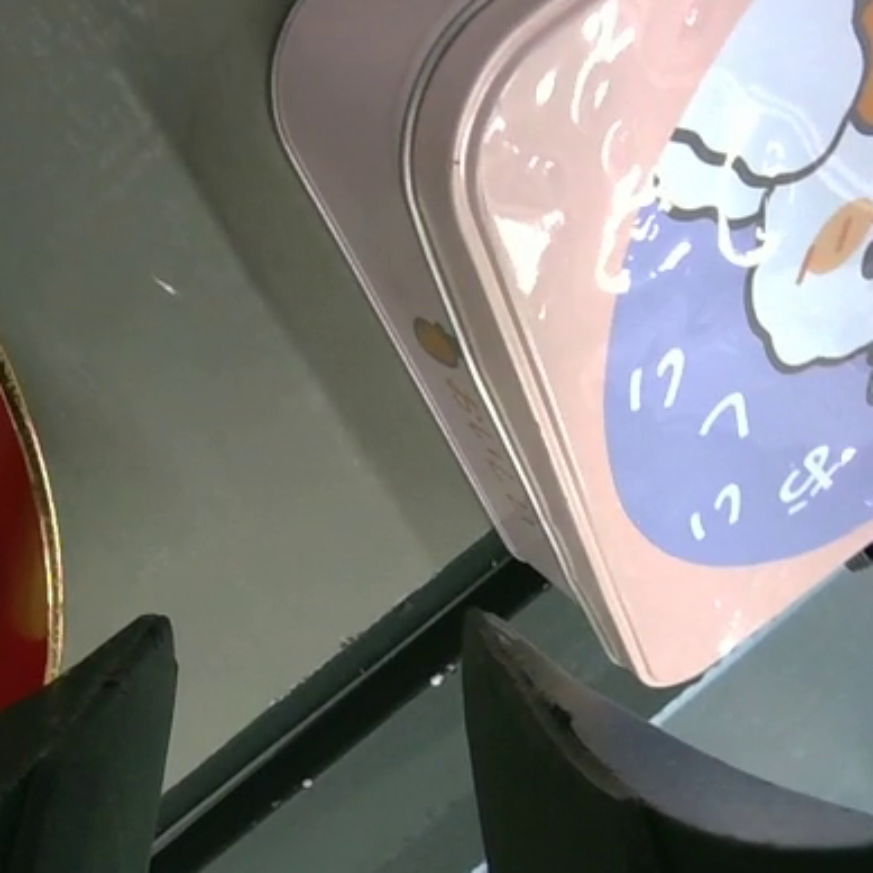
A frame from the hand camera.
> Which side, left or right, should the arm veer to deliberately nudge the pink tin at (674, 234)?
right
> Which side of centre would the pink tin at (674, 234) appear on in a copy of this photo wrongly mirrored left-to-right once, left or right?
left
